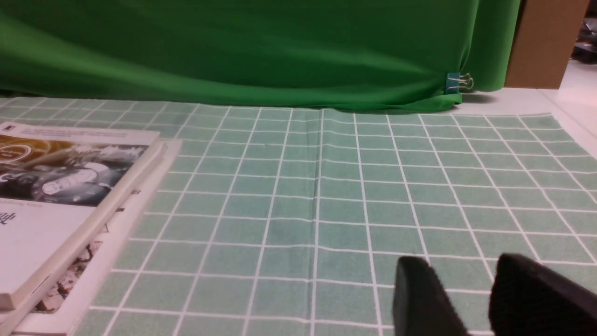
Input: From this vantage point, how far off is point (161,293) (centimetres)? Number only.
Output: 31.6
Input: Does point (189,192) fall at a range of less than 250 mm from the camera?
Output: nope
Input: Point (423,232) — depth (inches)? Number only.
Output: 15.2
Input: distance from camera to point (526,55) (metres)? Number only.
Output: 0.669
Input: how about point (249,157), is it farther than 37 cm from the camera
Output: yep
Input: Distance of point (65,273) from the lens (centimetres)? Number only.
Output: 32.7
